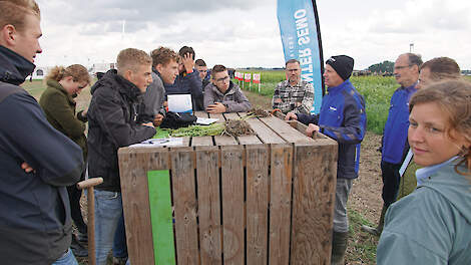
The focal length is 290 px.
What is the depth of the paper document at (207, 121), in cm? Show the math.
Opposite edges: (196, 120), (217, 121)
Real size ≈ 23.2 cm
Size in pixels = √((217 - 196)² + (121 - 120)²) = 21 px
Distance = focal length · real size / size in pixels = 290 · 23.2 / 21 = 320.4 cm
